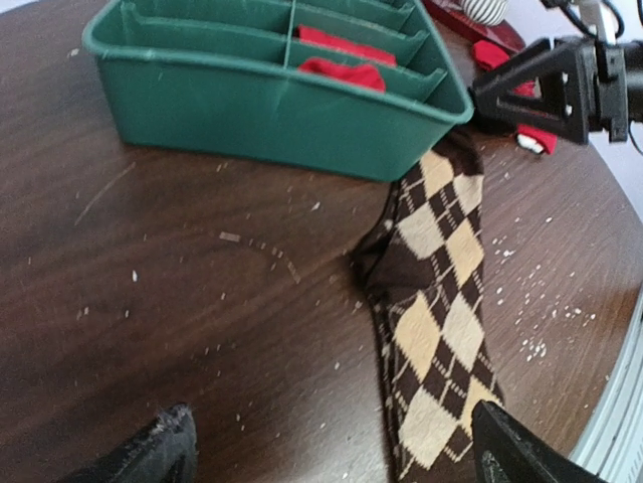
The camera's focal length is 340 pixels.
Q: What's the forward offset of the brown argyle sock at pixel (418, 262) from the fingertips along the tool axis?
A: ~12.7 cm.
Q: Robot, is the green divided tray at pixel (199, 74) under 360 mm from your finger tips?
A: Yes.
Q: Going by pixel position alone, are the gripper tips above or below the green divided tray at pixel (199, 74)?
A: Below.
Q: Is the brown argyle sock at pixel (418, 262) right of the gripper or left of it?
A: Right.
